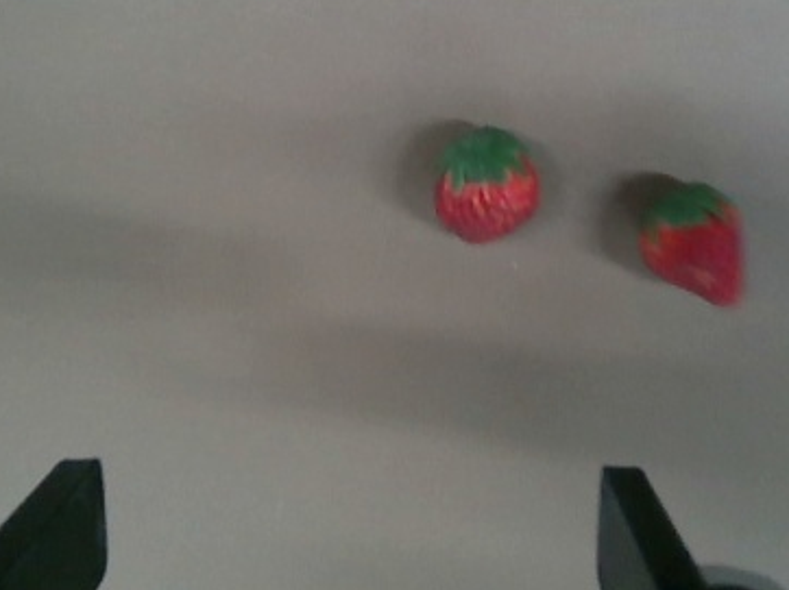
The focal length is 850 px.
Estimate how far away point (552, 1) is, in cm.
24.9
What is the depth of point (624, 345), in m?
0.28
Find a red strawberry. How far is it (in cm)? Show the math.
Position in the image: (489, 186)
Edge pixels: (460, 139), (507, 233)
Size in the image = √((507 − 460)² + (233 − 139)²) = 105 px
Real size ≈ 3.0 cm
Distance = focal length × real size / size in the image = 850 × 3.0 / 105 = 24.3 cm
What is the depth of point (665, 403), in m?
0.29
